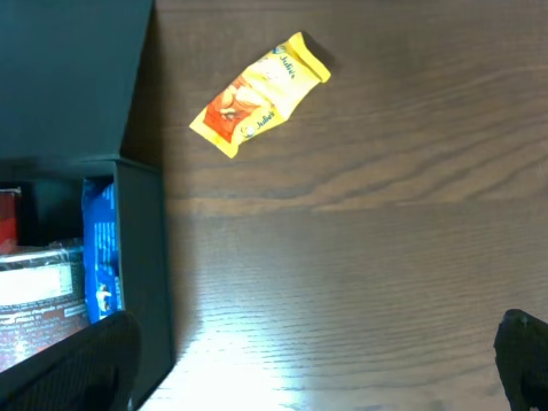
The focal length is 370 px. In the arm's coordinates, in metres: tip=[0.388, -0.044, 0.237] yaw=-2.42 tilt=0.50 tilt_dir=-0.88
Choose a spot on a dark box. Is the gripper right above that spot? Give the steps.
Dark box: pixel (45, 53)
Spot straight below the gripper: (309, 259)
Gap right in the image ≈ -0.227 m
Gap up in the image ≈ 0.174 m
Image right, in the arm's axes = (cos(yaw), sin(yaw)) = (cos(-2.42), sin(-2.42)) = (-0.751, -0.661)
Image up, in the arm's axes = (-sin(yaw), cos(yaw)) = (0.661, -0.751)
Move = gap right × image right + gap up × image up = -0.227 × (-0.751, -0.661) + 0.174 × (0.661, -0.751) = (0.285, 0.019) m
Goal = tip + move = (0.388, -0.044) + (0.285, 0.019) = (0.673, -0.025) m
Length of the move = √(0.285² + 0.019²) = 0.286 m
Lined up (within 0.02 m)? 0.286 ≥ 0.02, so no
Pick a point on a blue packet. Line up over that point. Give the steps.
Blue packet: pixel (103, 295)
Spot straight below the gripper: (309, 259)
Gap right in the image ≈ -0.163 m
Gap up in the image ≈ -0.026 m
Image right, in the arm's axes = (cos(yaw), sin(yaw)) = (cos(-2.42), sin(-2.42)) = (-0.751, -0.661)
Image up, in the arm's axes = (-sin(yaw), cos(yaw)) = (0.661, -0.751)
Move = gap right × image right + gap up × image up = -0.163 × (-0.751, -0.661) + (-0.026) × (0.661, -0.751) = (0.105, 0.127) m
Goal = tip + move = (0.388, -0.044) + (0.105, 0.127) = (0.493, 0.083) m
Length of the move = √(0.105² + 0.127²) = 0.165 m
Lined up to begin with (within 0.02 m)? 0.165 ≥ 0.02, so no
